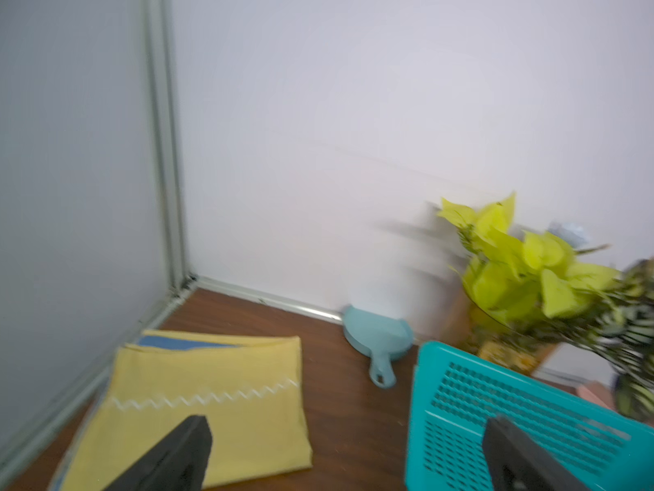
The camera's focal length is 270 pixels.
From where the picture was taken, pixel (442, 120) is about 38.8 cm away.
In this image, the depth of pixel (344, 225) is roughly 50.1 cm.
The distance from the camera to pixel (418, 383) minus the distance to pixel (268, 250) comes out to -22.9 cm.
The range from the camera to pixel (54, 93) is 30.1 cm.
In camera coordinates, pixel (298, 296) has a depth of 57.4 cm.
